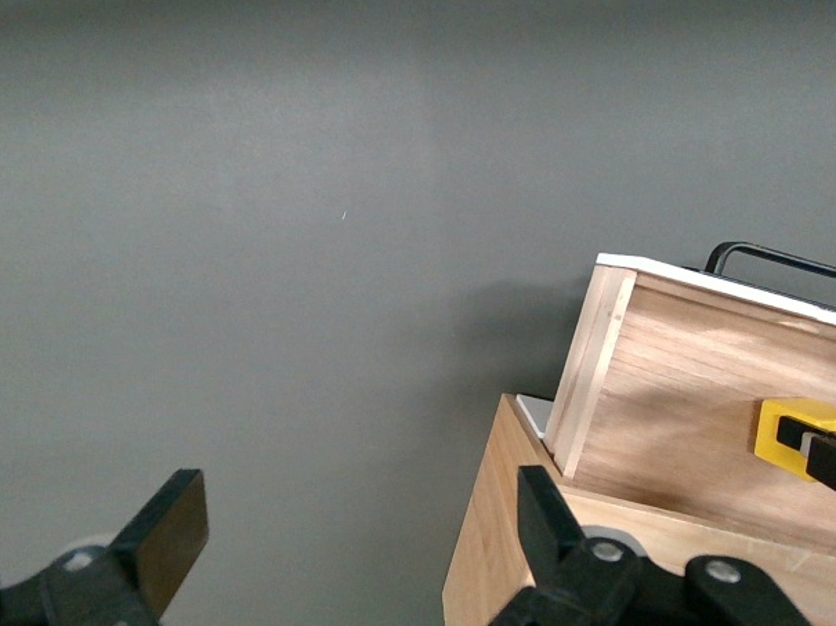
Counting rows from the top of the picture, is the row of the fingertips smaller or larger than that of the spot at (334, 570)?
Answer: Smaller
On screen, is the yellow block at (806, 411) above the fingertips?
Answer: Yes
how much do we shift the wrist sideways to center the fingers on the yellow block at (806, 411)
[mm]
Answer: Right by 323 millimeters
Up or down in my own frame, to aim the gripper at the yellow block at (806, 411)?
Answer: Down
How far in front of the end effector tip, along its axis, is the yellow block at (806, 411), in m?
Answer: ~0.241 meters
